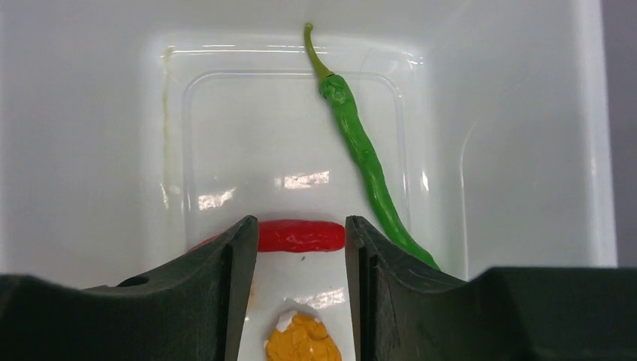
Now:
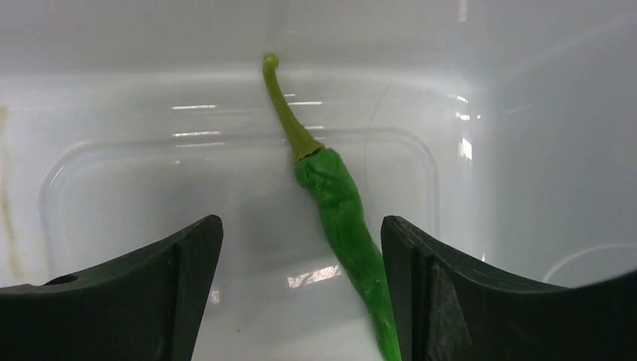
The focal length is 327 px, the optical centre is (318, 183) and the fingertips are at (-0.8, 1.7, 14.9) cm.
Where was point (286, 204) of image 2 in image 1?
[313, 109]
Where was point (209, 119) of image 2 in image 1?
[272, 60]
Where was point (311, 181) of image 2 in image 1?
[328, 90]
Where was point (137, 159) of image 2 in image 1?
[233, 80]
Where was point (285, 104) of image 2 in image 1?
[314, 52]
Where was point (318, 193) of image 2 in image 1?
[332, 97]
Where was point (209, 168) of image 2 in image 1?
[272, 85]
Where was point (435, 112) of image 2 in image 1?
[397, 65]
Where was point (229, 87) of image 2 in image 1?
[284, 42]
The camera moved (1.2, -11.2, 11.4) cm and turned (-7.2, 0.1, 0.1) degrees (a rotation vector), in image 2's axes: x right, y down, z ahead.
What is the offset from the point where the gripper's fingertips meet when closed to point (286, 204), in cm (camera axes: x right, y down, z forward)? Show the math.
In image 1: (313, 109)
Lens distortion: small
Corrected for the turn = (313, 109) rotated by (7.2, -0.1, -0.1) degrees = (312, 64)
Shift in y = 64 − 204 = -140 px
Pixels from centre = 64 − 183 = -119 px
Depth = (focal length × move down − pixels from centre × move ahead) / shift = (327 × (-11.2) − (-119) × 11.4) / (-140) = (-3662.4 − (-1356.6)) / (-140) = -2305.8 / (-140) = 16.5 cm
Right of the camera = (x − centre x) × depth / focal length = (286 − 318) × 16.5 / 327 = -1.6 cm
Down from the camera = (y − centre y) × depth / focal length = (204 − 183) × 16.5 / 327 = 1.1 cm
Offset = (right, down, depth) − fingertips = (-1.6, 1.1, 16.5) − (-0.8, 1.7, 14.9) = (-0.8, -0.6, 1.6) cm
Would closing now pinch that exact spot? maybe
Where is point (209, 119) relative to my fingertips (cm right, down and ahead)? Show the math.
In image 1: (272, 60)
Lens distortion: small
Corrected for the turn = (272, 60) rotated by (7.2, -0.1, -0.1) degrees = (268, 11)
Shift in y = 11 − 119 = -108 px
Pixels from centre = 11 − 183 = -172 px
Depth = (focal length × move down − pixels from centre × move ahead) / shift = (327 × (-11.2) − (-172) × 11.4) / (-108) = (-3662.4 − (-1960.8)) / (-108) = -1701.6 / (-108) = 15.8 cm
Right of the camera = (x − centre x) × depth / focal length = (209 − 318) × 15.8 / 327 = -5.3 cm
Down from the camera = (y − centre y) × depth / focal length = (119 − 183) × 15.8 / 327 = -3.1 cm
Offset = (right, down, depth) − fingertips = (-5.3, -3.1, 15.8) − (-0.8, 1.7, 14.9) = (-4.5, -4.8, 0.9) cm
Would closing now pinch that exact spot? no
